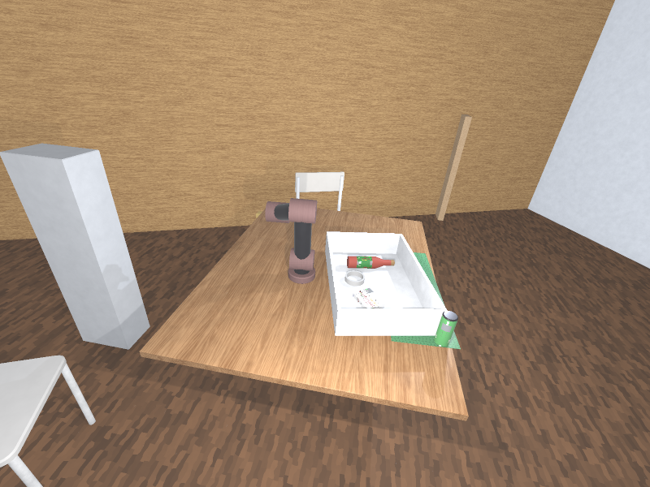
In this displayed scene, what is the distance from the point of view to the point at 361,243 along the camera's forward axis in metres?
1.635

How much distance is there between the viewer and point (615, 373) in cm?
202.2

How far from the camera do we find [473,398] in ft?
5.905

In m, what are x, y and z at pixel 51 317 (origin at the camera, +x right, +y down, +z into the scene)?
(-1.874, 0.509, 2.123)

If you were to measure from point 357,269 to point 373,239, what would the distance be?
201 millimetres

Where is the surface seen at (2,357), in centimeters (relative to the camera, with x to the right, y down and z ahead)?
(-190.7, 67.4, 182.9)

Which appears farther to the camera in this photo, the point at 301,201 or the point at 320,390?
the point at 301,201

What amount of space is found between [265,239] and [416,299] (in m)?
0.867

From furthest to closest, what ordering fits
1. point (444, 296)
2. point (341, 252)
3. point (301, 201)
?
point (444, 296) → point (341, 252) → point (301, 201)

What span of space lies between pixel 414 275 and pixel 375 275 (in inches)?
7.24

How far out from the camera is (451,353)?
3.629ft

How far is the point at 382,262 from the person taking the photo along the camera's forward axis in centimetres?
151.9

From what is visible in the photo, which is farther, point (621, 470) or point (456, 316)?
point (621, 470)

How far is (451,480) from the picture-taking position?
1423mm

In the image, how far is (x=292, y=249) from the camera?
1.386m

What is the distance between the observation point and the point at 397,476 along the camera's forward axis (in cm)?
142.6

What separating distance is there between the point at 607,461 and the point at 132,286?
2.727 meters
